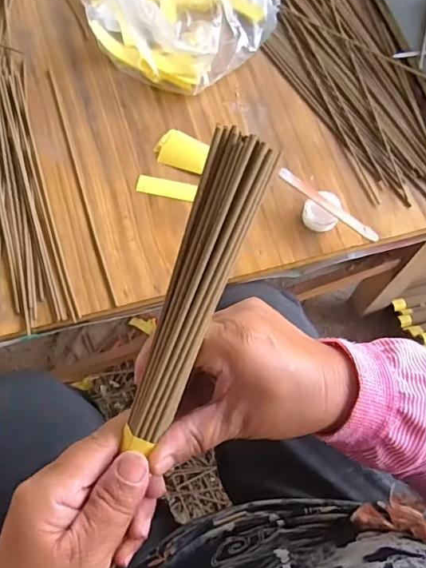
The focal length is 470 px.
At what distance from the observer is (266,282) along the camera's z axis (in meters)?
0.500

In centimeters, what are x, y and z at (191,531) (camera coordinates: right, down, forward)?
(-1.8, 21.1, 38.6)

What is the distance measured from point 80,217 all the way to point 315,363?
0.337 m

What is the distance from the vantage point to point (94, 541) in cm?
20.7

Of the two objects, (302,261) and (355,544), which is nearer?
(355,544)

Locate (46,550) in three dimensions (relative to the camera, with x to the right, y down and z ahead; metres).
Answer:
(-0.073, 0.118, 0.199)

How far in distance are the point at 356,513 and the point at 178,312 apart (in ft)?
0.842

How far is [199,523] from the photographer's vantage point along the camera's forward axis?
392mm

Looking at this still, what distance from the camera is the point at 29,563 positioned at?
19.7cm

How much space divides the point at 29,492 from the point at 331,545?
0.583 feet

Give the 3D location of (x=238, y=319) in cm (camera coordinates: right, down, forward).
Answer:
(1.3, 1.9, 24.1)

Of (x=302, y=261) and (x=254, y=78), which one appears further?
(x=254, y=78)

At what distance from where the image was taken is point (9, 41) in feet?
1.936

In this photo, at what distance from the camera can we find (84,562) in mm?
203

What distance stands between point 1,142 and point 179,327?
41.6cm

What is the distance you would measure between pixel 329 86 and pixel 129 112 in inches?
9.37

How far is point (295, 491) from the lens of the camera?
41.9 cm

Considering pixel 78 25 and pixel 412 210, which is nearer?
pixel 412 210

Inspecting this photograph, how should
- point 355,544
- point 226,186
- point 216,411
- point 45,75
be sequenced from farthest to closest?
point 45,75
point 355,544
point 216,411
point 226,186

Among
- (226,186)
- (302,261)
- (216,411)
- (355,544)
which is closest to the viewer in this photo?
(226,186)

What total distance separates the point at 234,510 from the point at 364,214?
0.328 m

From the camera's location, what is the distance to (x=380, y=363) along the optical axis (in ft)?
0.865

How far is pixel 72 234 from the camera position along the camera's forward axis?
49.0cm
